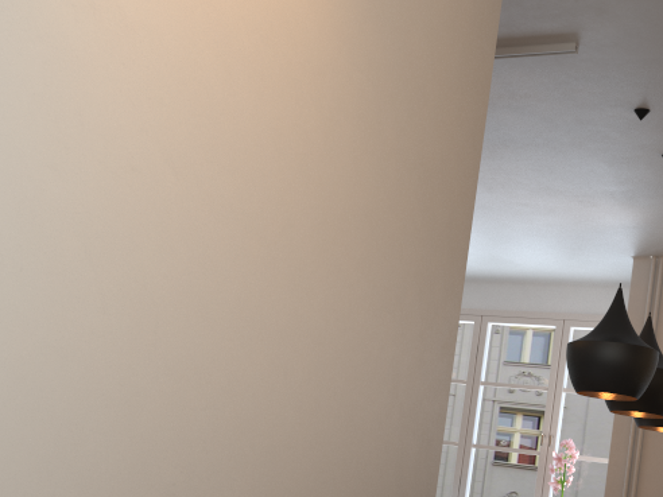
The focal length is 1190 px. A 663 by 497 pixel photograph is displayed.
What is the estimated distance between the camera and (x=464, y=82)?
3.86 meters

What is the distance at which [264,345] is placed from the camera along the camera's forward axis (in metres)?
2.77

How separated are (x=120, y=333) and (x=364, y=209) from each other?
3.68ft

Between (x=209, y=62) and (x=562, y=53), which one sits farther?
(x=562, y=53)

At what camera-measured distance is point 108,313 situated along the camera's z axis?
7.30ft

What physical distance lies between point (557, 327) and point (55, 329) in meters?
8.27

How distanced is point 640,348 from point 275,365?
3.16m

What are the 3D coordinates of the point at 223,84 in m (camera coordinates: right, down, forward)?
(-0.23, -0.35, 2.58)

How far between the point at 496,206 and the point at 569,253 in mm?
1293

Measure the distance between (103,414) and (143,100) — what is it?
0.61 metres

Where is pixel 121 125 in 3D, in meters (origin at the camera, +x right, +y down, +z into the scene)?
(-0.39, -0.23, 2.26)

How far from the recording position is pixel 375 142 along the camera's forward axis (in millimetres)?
3281

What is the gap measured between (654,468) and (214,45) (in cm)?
673

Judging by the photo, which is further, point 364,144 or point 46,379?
point 364,144

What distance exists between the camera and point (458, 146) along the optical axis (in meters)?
3.84

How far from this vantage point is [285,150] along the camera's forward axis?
2831mm

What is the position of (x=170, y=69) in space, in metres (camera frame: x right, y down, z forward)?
(-0.32, -0.35, 2.40)

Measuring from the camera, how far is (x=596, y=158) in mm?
6802

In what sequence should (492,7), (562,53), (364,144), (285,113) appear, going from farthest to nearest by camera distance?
(562,53) > (492,7) > (364,144) > (285,113)

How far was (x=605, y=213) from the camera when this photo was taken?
25.9ft

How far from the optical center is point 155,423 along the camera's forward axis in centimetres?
237

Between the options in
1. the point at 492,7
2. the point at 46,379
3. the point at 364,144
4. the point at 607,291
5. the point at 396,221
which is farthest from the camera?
the point at 607,291
